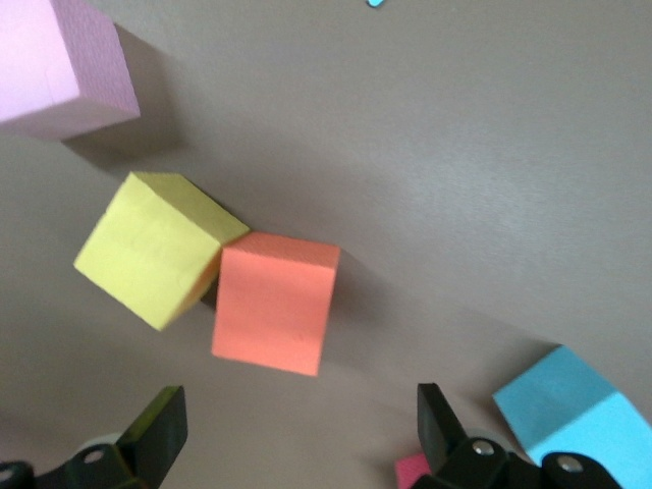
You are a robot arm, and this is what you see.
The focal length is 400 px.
To aim at the light blue block at 560,408, where should the TCP go, across and up or down, in inches? Use signs: + is left and up.

(-5.7, -1.6)

How far ahead of your fingertips is the skewed yellow block at 153,250, counting only the way the gripper faces, in inches?

2.1

Horizontal alignment with the pink block at 66,87 requires moving which way, left or right?

left

Guess how far the orange block at 277,279 is from the lens. In inches, please.

8.1

Which direction along the image's vertical axis must the gripper shift to point at the skewed yellow block at 153,250?

up

What's the image-vertical offset of the orange block at 277,279 from the gripper's line in the wrist camera, in inches? Count up as positive.

1.5

In the approach direction, what's the distance between the fingertips and the light blue block at 560,408, in inches?

2.1

Measure the sideways offset of the skewed yellow block at 153,250 from the jaws. In inches, please. Positive means left.

3.2

